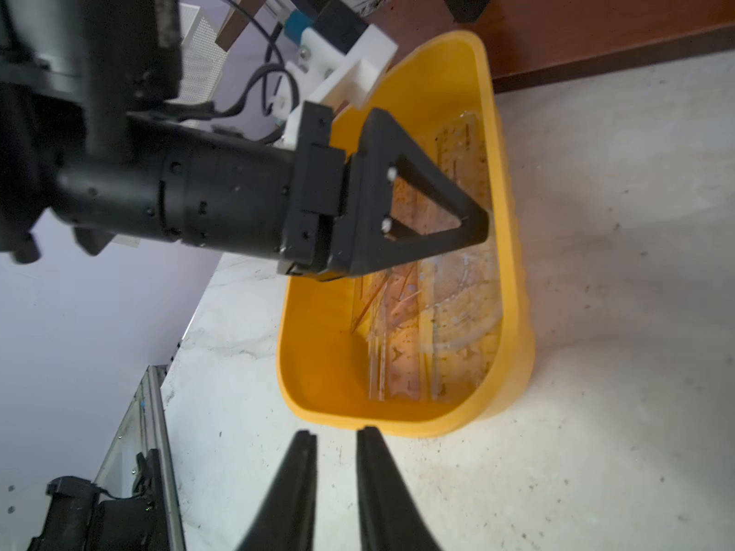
Does the point at (206, 225) fall at a range of less than 0.2 m from the camera? Yep
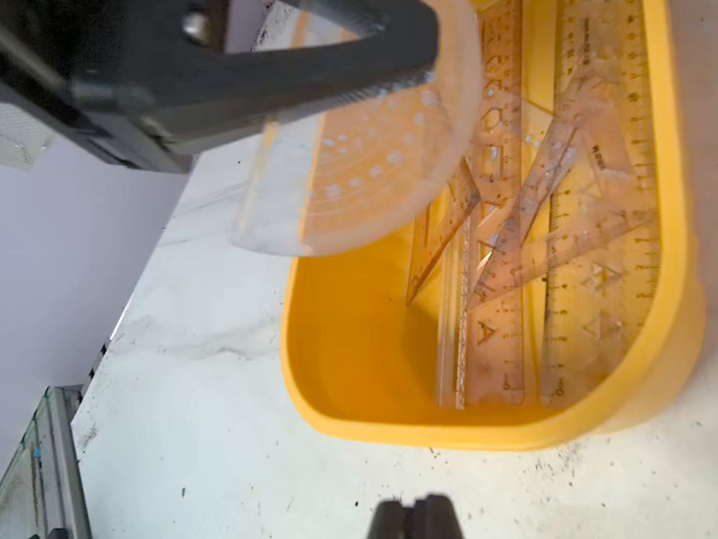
Does the point at (36, 206) fall at a range of less than 1.1 m from the camera? Yep
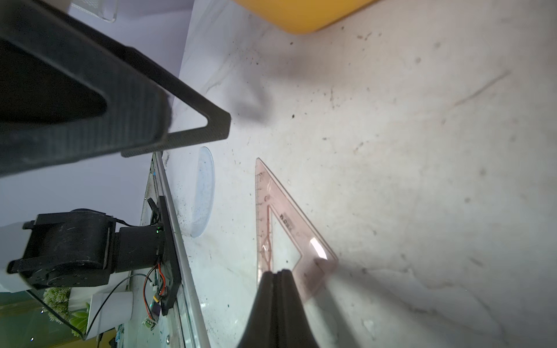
Does the point at (326, 251) fall at a range of less than 0.04 m from the camera? Nope
